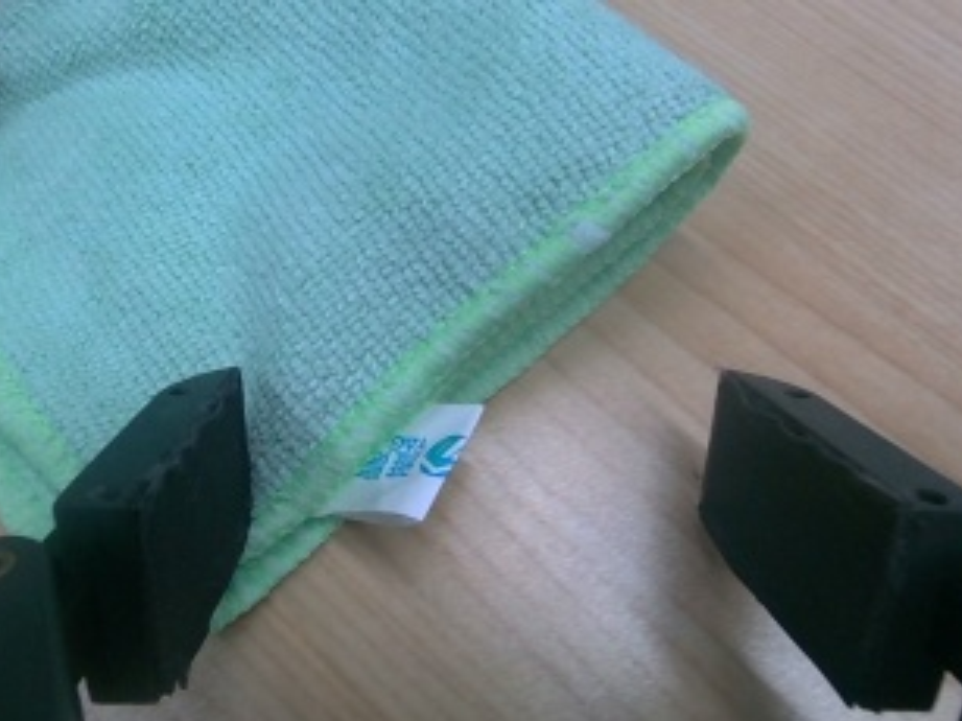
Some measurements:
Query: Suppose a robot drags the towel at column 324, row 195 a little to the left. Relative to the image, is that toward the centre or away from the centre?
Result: away from the centre
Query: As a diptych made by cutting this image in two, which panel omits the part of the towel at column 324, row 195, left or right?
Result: right
